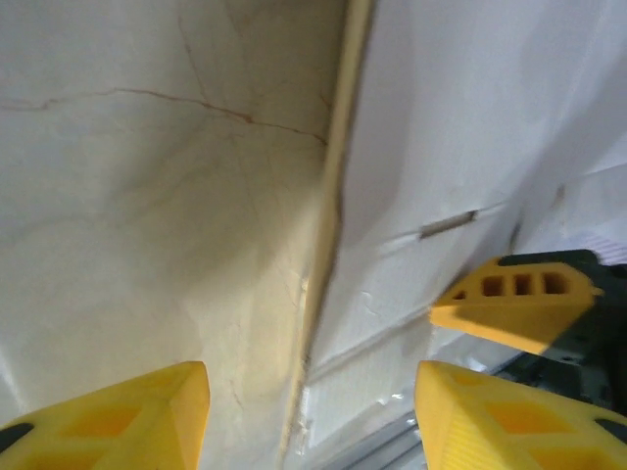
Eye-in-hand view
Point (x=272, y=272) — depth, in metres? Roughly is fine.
It's roughly 0.10 metres from the lens.
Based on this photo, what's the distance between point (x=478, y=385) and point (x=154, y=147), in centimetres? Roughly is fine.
About 8 centimetres, straight-line.
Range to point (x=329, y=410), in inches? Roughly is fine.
Point (x=329, y=410) sits about 6 inches away.
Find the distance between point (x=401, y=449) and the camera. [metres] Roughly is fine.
Depth: 0.25 metres.
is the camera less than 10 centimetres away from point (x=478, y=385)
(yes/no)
yes
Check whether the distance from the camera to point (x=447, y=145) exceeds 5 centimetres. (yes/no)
yes
